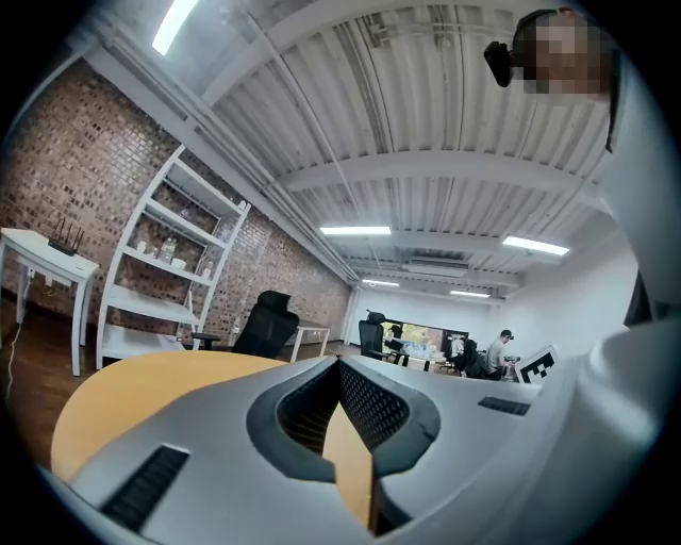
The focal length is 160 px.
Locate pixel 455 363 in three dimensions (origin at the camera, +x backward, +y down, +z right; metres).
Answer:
(-3.413, 2.524, 3.223)

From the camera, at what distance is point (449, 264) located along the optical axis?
3002mm

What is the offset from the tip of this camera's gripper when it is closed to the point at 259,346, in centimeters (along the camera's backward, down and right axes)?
(-90.9, 48.8, -56.9)

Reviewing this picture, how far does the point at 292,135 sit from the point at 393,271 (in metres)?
3.919

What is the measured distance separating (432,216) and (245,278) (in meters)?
3.059

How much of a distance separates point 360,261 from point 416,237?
209.9cm

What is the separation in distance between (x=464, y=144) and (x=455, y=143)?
92mm

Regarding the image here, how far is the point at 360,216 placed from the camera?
2476 millimetres

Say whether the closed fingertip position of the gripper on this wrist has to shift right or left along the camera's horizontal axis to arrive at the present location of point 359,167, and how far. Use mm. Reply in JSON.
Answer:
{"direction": "right", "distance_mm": 237}

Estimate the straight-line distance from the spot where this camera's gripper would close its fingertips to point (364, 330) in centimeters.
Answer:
179.6

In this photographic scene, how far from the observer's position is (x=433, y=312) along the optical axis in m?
4.399

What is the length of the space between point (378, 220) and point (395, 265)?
1.736m

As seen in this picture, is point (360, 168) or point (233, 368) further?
point (360, 168)

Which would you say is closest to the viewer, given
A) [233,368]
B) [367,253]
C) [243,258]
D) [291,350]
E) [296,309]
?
[233,368]

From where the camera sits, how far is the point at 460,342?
12.562 feet

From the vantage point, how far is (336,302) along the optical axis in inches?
200.51

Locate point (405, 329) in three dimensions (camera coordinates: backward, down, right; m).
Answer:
(-4.721, 1.873, 2.186)

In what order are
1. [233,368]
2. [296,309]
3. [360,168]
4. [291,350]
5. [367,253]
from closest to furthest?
[233,368], [360,168], [291,350], [296,309], [367,253]

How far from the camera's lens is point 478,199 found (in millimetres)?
1621

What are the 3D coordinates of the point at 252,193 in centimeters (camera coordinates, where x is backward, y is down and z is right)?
(-211.0, -117.3, -127.5)

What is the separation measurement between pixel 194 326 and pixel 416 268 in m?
4.046

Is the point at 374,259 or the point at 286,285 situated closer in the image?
the point at 286,285

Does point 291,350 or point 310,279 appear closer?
point 291,350

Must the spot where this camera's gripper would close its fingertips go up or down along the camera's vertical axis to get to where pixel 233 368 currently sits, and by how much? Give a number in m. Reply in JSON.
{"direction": "down", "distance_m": 0.336}

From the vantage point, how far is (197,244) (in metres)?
1.542

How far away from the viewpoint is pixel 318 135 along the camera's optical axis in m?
1.487

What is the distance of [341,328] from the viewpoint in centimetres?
552.3
